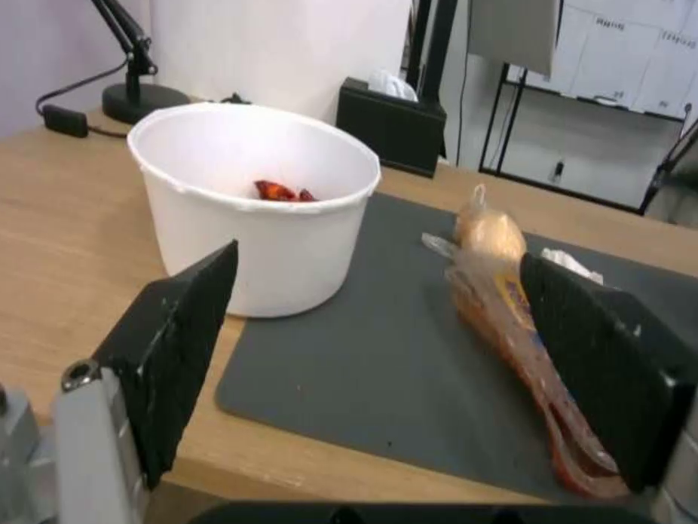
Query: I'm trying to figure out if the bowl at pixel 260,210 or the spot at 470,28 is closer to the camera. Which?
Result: The bowl at pixel 260,210
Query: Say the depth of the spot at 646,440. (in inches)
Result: 3.0 inches
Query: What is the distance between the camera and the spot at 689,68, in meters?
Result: 2.521 meters
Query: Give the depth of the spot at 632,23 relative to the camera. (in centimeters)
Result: 246.2 centimeters
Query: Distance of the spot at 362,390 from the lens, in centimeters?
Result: 28.2 centimeters
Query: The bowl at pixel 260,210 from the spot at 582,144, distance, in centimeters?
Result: 334.5 centimeters
